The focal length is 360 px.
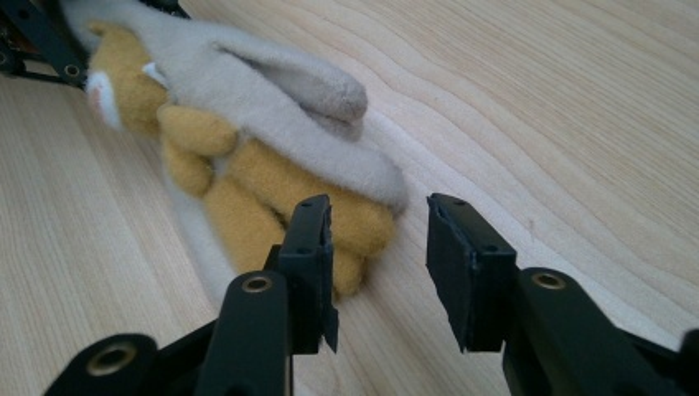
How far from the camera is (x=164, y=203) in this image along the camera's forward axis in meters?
0.173

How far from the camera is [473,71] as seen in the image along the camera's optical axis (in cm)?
18.7

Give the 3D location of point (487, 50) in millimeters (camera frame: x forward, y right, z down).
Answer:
(193, 75, -80)

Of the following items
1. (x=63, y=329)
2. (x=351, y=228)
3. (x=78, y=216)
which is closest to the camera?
(x=351, y=228)

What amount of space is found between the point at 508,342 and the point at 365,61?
0.166m

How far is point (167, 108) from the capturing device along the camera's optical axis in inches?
5.85

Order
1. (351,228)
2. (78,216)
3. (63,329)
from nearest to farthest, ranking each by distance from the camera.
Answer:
1. (351,228)
2. (63,329)
3. (78,216)

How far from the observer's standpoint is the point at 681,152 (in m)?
0.155

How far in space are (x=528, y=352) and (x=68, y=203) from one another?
21.0cm

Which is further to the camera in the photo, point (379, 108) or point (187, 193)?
point (379, 108)

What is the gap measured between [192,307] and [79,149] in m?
0.118

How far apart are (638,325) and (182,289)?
0.178 meters

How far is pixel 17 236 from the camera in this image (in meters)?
0.174

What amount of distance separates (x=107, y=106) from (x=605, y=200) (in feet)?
0.700

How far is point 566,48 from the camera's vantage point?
18.7 centimetres

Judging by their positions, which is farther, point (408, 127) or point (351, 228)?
point (408, 127)

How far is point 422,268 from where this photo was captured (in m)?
0.146

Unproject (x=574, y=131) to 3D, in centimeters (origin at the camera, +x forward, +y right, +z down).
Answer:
(16.5, 10.5, -3.1)

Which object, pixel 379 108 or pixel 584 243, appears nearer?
pixel 584 243

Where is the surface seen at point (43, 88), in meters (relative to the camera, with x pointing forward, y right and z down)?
(0.218, -0.187, -0.067)

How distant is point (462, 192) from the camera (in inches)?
6.25

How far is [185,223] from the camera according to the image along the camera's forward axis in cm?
16.4

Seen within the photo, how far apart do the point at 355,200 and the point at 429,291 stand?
0.047m
